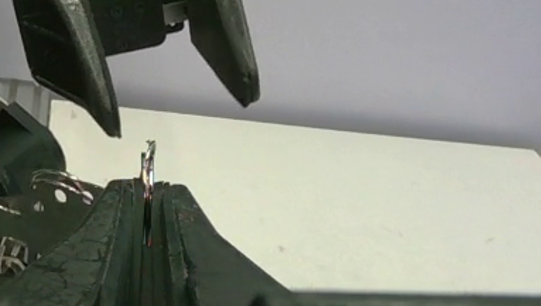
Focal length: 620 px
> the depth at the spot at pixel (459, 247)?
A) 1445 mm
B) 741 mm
B)
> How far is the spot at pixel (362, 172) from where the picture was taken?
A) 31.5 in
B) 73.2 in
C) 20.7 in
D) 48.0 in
A)
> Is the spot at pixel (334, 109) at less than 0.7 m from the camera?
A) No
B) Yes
A)
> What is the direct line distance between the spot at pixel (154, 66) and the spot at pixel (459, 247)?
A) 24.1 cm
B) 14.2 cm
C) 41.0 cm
C)
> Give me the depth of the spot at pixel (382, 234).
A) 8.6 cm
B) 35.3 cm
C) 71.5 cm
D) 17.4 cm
C)
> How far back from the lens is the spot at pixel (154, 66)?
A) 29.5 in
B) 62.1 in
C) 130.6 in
A)
